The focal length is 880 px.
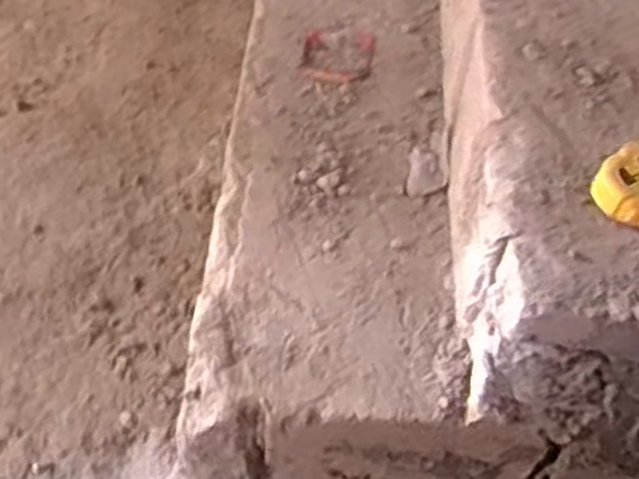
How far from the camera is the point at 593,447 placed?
826mm

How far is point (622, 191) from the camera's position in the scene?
2.288ft

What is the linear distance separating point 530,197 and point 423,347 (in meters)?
0.201

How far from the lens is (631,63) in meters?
0.848

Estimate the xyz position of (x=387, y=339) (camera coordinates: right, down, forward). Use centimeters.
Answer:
(6.5, 9.5, 85.1)

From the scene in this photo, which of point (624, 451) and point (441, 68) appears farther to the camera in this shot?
point (441, 68)

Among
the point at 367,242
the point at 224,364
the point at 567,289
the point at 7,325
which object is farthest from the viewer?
the point at 7,325

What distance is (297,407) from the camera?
80.1cm

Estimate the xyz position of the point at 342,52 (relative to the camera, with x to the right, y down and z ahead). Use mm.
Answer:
(29, -239, 1104)

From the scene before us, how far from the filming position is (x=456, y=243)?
35.73 inches

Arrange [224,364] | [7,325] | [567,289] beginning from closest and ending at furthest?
[567,289] → [224,364] → [7,325]

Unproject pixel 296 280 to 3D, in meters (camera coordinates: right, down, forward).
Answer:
(-0.023, 0.040, 0.890)

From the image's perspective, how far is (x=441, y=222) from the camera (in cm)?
94.0

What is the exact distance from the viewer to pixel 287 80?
1.063 meters

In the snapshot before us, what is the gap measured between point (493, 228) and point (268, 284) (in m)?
0.261

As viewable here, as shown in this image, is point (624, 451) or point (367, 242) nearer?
point (624, 451)

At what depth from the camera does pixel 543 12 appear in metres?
0.888

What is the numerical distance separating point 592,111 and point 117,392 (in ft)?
1.940

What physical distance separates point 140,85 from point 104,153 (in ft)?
0.502

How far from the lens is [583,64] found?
833 millimetres

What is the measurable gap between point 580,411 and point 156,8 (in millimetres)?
978

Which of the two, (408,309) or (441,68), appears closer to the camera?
(408,309)

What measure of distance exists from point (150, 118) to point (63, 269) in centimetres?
29.5
